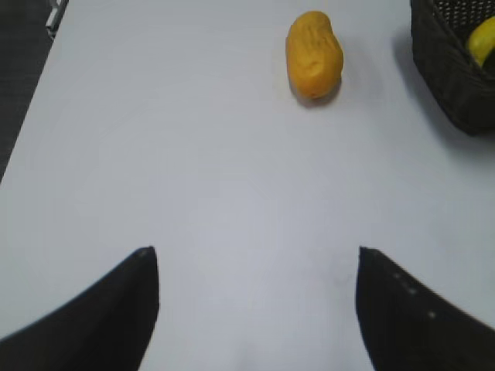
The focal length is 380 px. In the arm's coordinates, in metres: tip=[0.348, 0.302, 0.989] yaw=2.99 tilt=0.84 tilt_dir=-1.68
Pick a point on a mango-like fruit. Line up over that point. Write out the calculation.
Mango-like fruit: at (313, 50)
Where the gripper would land: (263, 338)
Error right in the image ~ 0.056 m
Error up in the image ~ 0.288 m
Image right, in the arm's axes = (cos(yaw), sin(yaw)) = (cos(2.99), sin(2.99)) = (-0.989, 0.151)
Image up, in the arm's axes = (-sin(yaw), cos(yaw)) = (-0.151, -0.989)
Move = error right * image right + error up * image up = 0.056 * (-0.989, 0.151) + 0.288 * (-0.151, -0.989) = (-0.099, -0.276) m
New position = tip + move = (0.348, 0.302) + (-0.099, -0.276) = (0.249, 0.026) m
Length of the move = sqrt((-0.099)**2 + (-0.276)**2) = 0.293 m
Lined up to begin with (within 0.02 m)? 0.293 >= 0.02, so no
